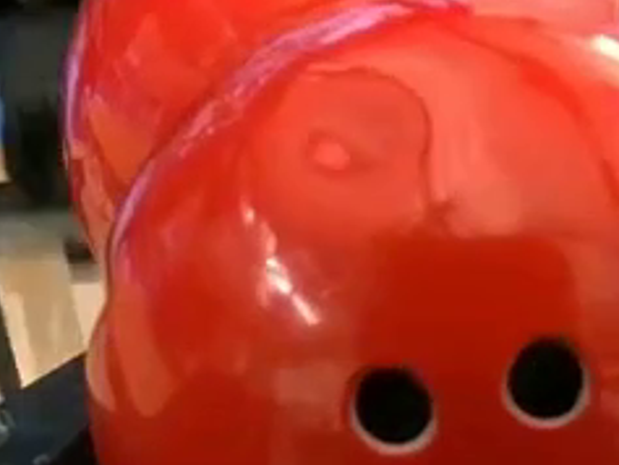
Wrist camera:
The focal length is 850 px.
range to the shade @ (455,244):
0.058 m.
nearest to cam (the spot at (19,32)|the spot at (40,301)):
The spot at (19,32).
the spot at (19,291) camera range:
0.710 m.
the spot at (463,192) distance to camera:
0.058 m.
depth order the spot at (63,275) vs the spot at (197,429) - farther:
The spot at (63,275).
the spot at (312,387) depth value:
0.060 m.
